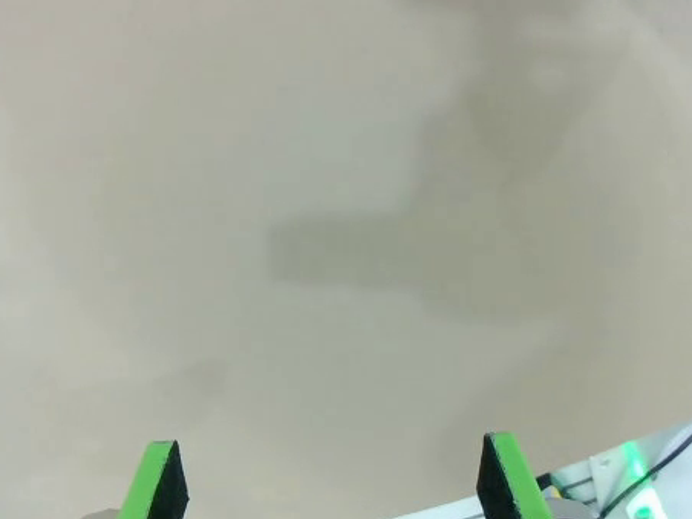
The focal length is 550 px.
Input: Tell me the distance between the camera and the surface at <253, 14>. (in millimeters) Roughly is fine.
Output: 229 millimeters
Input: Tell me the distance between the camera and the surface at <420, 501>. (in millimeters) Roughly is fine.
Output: 312 millimeters
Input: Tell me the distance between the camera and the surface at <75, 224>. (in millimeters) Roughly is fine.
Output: 269 millimeters
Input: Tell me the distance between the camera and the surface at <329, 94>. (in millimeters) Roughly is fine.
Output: 239 millimeters
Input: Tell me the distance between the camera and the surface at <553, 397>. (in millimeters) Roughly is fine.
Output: 281 millimeters
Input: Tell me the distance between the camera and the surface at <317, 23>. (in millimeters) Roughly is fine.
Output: 229 millimeters
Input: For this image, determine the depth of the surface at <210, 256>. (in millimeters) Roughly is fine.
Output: 269 millimeters
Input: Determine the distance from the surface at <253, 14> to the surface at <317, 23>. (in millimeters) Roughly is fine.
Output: 29 millimeters
